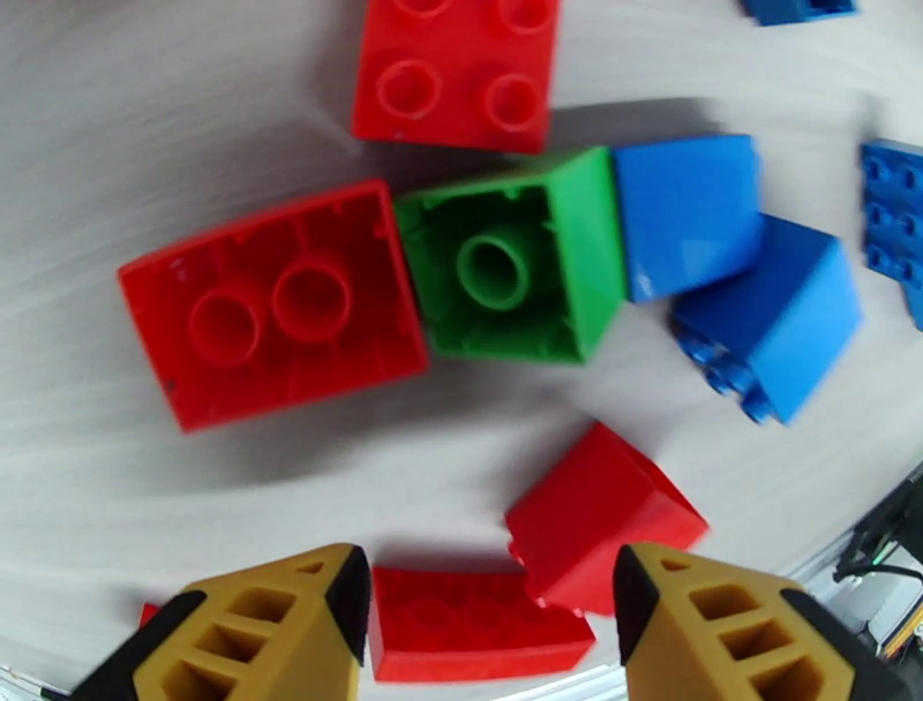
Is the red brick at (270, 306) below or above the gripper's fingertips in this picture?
above
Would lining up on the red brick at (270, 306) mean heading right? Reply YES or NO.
NO
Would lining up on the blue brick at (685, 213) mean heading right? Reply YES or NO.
YES
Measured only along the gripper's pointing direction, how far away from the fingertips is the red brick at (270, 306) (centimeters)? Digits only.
0.9
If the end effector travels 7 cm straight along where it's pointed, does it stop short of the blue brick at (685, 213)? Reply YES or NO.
NO
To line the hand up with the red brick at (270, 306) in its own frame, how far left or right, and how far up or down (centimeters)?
left by 3.6, up by 5.6
